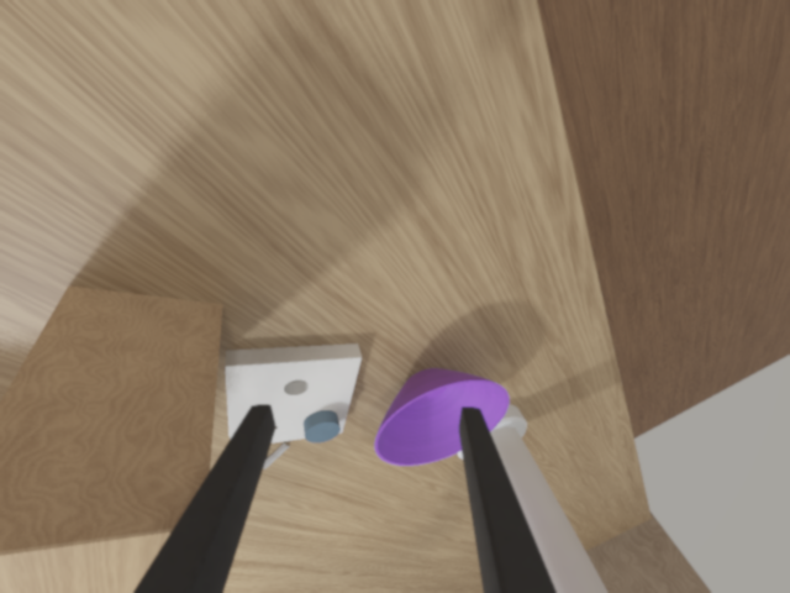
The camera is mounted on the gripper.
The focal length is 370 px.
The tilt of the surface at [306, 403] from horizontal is 0°.
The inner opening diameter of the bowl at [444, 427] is 0.119m.
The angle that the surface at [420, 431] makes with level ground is 49°.
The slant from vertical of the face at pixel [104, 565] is 90°.
